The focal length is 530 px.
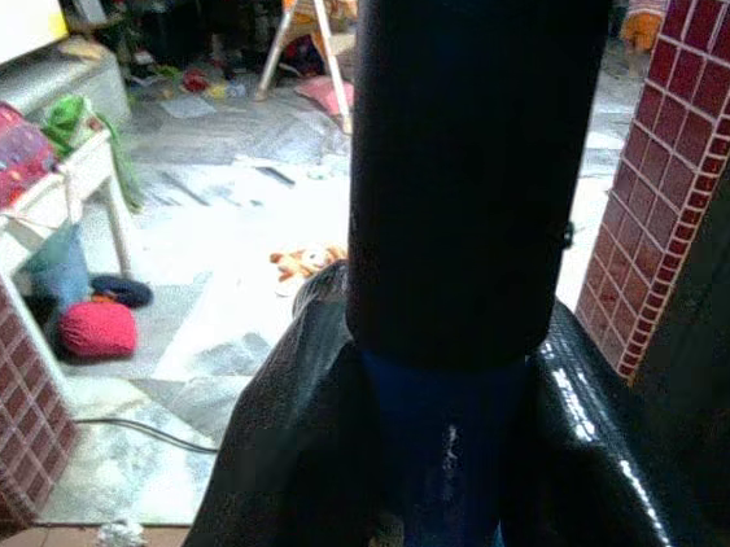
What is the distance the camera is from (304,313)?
2.76 inches

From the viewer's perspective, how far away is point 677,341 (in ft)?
2.040

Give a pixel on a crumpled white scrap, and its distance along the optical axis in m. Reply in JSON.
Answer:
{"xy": [122, 538], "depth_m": 0.817}

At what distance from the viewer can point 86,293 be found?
1281 mm

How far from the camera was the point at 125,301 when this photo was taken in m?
1.265

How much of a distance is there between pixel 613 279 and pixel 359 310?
2.350 ft

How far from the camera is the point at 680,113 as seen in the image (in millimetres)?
542

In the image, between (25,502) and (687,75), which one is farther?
(25,502)

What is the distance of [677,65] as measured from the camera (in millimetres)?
545

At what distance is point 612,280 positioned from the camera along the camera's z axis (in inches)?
27.62

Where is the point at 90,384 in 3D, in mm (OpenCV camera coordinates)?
(-554, 223, 1087)

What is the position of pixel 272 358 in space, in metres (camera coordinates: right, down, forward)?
(-0.011, 0.010, 0.065)

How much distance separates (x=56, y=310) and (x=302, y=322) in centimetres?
128.2

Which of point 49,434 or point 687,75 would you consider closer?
point 687,75

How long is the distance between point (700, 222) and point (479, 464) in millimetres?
570

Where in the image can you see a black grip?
(484,147)

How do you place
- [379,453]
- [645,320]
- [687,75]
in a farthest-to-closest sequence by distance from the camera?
[645,320] → [687,75] → [379,453]

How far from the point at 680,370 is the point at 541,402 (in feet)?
2.303

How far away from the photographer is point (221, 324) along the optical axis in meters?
1.228
